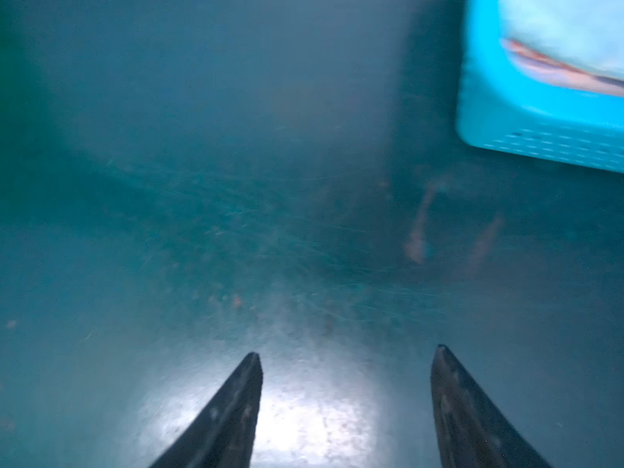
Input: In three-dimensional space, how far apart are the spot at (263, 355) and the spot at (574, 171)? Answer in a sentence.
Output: In the real scene, the spot at (263, 355) and the spot at (574, 171) are separated by 266 mm, point to point.
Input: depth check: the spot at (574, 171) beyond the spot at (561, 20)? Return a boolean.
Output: true
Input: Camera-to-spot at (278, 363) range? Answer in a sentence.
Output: Along the camera's viewing axis, the spot at (278, 363) is 193 mm out.
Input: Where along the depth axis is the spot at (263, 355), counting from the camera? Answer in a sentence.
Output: The depth of the spot at (263, 355) is 194 mm.
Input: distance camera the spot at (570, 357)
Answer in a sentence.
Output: Relative to the camera, the spot at (570, 357) sits at a depth of 170 mm.
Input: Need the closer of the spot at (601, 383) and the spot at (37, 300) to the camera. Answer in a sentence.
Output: The nearer to the camera, of the spot at (601, 383) and the spot at (37, 300), is the spot at (601, 383).
